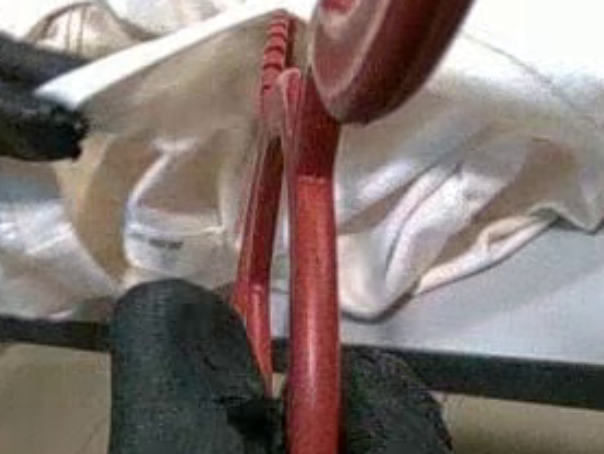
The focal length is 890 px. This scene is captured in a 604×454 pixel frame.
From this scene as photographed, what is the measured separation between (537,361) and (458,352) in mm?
21

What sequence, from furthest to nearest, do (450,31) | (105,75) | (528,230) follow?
(528,230)
(105,75)
(450,31)

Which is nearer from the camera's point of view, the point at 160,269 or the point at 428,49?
the point at 428,49

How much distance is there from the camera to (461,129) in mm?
253

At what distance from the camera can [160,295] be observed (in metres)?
0.09

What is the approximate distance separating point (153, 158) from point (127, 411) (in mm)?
189

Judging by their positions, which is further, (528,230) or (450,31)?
(528,230)

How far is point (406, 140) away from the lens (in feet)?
0.85

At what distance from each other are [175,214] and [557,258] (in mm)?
111

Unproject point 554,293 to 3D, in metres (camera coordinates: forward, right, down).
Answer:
(0.248, 0.069, 0.019)

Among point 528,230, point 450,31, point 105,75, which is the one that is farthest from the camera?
point 528,230

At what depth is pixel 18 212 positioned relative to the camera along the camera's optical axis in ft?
0.88

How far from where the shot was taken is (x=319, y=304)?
7.8 cm

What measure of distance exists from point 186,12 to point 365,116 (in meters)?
0.36

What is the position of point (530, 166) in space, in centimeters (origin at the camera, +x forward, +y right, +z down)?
(26.0, 6.5, -1.6)

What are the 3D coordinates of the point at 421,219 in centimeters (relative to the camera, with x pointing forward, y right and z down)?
(26.5, 3.5, -0.2)

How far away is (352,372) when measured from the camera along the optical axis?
82 mm

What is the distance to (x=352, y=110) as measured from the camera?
6.6 cm

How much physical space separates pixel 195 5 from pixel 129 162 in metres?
0.17

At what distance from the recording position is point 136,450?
0.07 meters

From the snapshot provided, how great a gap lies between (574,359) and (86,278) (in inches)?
6.09

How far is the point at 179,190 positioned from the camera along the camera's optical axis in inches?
10.10

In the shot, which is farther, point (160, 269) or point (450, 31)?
point (160, 269)
